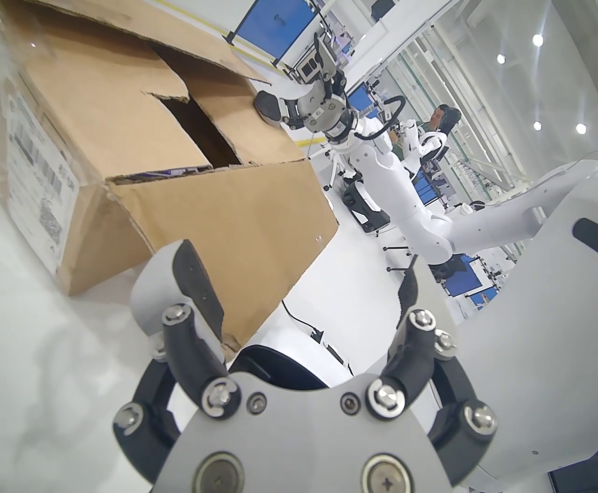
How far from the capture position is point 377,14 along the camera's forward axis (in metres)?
4.561

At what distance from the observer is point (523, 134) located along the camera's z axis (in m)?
5.718

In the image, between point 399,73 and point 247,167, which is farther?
point 399,73

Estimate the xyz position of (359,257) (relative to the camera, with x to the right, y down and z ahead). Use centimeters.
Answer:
(59.7, 11.3, 242.6)

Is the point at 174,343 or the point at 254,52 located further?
the point at 254,52

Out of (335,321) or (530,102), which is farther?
(530,102)

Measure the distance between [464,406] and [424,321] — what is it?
2.6cm

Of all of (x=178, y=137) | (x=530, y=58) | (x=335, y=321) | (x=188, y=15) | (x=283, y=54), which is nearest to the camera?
(x=178, y=137)

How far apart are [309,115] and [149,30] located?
22.1cm

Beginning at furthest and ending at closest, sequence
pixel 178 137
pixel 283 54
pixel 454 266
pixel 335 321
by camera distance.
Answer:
pixel 283 54 > pixel 454 266 > pixel 335 321 > pixel 178 137

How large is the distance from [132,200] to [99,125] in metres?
0.055

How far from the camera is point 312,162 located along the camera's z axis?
286.2cm

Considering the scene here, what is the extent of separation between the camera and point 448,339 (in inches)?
2.96

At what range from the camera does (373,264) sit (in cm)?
260.5

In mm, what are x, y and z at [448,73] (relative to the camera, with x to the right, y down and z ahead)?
(3799, -4597, 5552)

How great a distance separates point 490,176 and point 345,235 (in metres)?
6.238

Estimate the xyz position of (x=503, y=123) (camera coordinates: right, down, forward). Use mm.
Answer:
(5531, -3442, 5781)

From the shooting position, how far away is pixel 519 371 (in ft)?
0.821

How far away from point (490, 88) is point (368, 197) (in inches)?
240.20

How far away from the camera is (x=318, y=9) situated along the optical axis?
310.1 centimetres

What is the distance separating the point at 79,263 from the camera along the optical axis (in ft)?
0.523

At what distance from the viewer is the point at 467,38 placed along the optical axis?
5026 millimetres

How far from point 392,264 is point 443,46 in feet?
20.740
